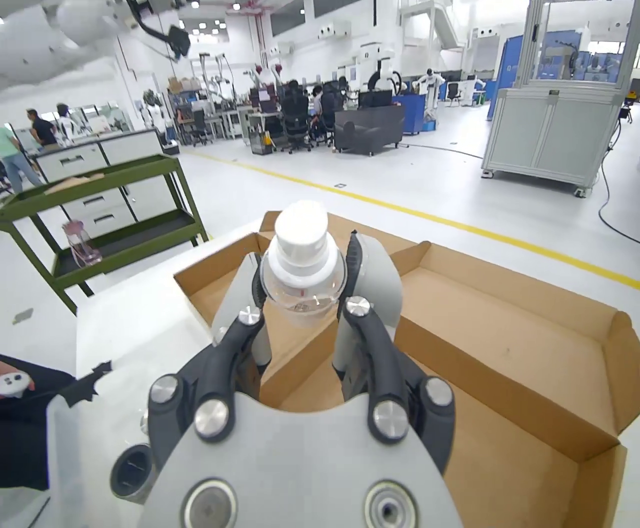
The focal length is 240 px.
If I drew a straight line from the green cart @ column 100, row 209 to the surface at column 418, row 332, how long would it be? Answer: 89.7 inches
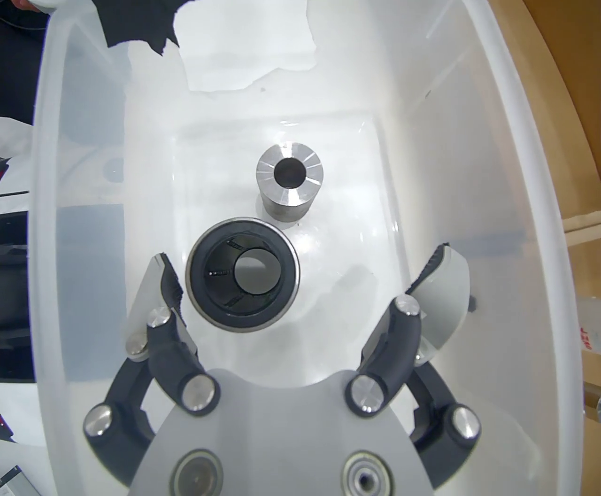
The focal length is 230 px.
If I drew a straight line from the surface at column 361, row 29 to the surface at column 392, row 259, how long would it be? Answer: 5.8 inches
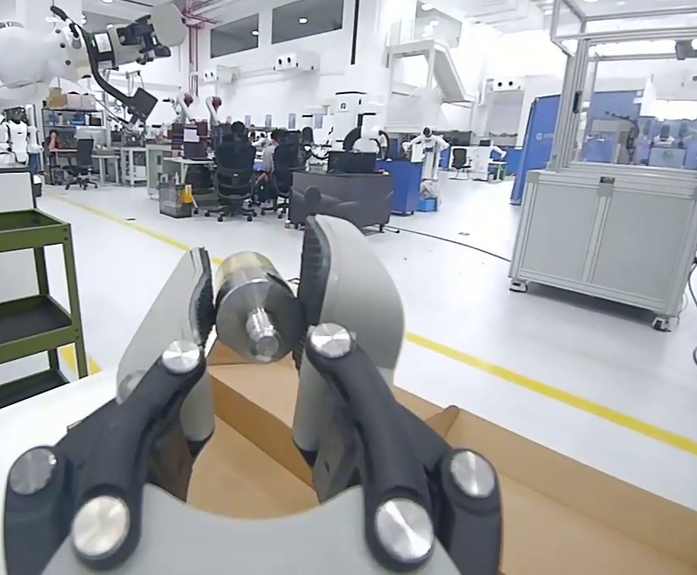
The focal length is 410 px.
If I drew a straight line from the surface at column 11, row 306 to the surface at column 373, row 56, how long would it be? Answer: 234.6 inches
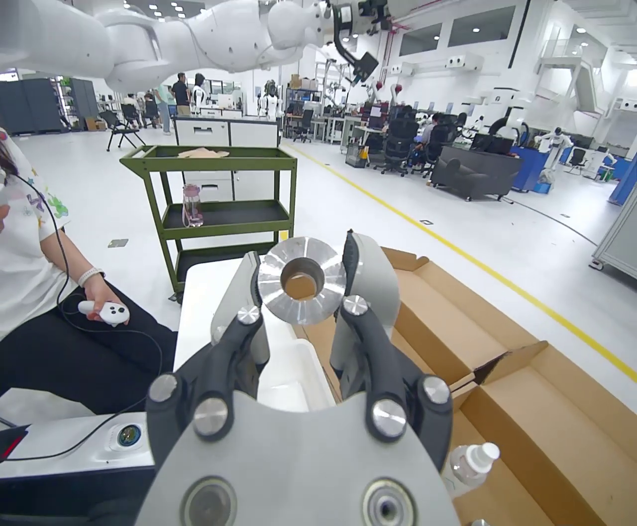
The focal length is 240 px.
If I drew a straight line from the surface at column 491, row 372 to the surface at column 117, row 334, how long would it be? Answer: 33.3 inches
